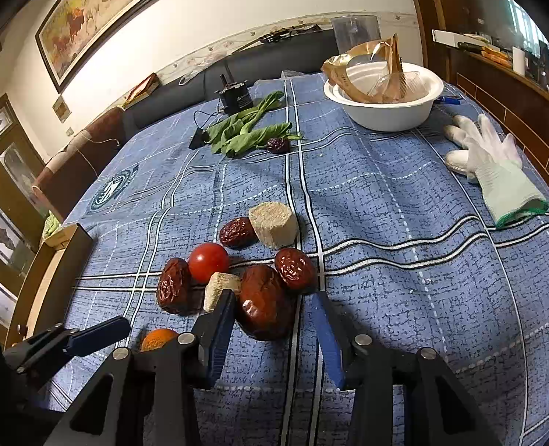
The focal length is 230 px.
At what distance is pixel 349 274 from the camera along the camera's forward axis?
0.128 m

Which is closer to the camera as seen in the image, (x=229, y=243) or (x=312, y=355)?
(x=312, y=355)

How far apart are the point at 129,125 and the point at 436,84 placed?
1800mm

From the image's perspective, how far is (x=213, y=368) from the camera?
2.52 inches

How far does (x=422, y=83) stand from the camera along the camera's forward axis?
0.596 feet

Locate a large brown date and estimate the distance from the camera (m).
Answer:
(262, 301), 0.110 m

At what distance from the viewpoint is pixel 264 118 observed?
338mm

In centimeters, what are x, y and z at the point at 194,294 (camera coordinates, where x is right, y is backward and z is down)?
(-5.7, -14.9, 5.1)

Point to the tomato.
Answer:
(208,262)

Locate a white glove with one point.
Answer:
[492, 167]

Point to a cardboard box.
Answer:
(51,263)

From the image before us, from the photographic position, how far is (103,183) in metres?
0.427

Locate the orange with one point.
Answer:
(157, 339)

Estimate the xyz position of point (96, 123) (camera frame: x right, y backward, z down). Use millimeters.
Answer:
(-1375, -1227, -804)

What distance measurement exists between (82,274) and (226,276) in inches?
9.87

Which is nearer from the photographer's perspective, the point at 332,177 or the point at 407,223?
the point at 407,223

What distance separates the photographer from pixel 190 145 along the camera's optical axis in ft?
1.096

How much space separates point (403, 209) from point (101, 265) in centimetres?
32.3

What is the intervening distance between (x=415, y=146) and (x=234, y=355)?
23.7 cm

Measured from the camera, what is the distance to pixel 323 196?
0.183m

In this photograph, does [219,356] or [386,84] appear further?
[386,84]

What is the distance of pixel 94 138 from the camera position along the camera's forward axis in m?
1.202
